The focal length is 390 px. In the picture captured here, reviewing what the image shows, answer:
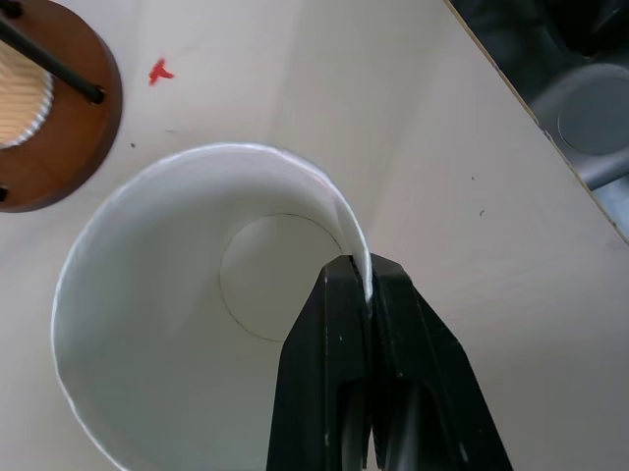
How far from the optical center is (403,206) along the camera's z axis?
17.1cm

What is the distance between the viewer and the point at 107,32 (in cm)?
19.3

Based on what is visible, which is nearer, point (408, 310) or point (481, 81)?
point (408, 310)

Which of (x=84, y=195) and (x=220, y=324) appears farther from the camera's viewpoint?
(x=84, y=195)

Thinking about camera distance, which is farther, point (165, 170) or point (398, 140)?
point (398, 140)

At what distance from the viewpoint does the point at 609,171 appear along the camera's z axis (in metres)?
0.30

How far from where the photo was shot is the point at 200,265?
0.458 ft

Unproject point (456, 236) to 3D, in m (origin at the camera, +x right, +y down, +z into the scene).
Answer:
(0.062, 0.000, 0.169)

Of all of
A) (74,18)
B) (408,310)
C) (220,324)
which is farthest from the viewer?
(74,18)

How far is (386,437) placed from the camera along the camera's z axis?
6.4 cm

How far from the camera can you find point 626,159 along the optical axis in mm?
291

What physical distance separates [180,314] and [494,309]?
12.7cm

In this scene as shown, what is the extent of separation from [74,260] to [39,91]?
141 mm

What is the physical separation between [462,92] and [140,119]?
0.501ft

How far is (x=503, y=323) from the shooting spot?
0.16m

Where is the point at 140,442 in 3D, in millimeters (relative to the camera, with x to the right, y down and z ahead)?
(-37, 44, 82)

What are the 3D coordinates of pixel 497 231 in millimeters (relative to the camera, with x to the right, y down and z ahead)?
(79, -3, 167)

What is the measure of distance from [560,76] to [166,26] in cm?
30.9

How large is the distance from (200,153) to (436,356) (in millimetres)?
61

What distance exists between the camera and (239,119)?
182 millimetres

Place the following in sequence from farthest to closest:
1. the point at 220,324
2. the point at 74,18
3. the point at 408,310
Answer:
the point at 74,18, the point at 220,324, the point at 408,310

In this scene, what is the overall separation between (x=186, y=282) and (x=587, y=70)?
334 mm

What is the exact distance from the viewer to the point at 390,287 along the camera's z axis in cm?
7.3
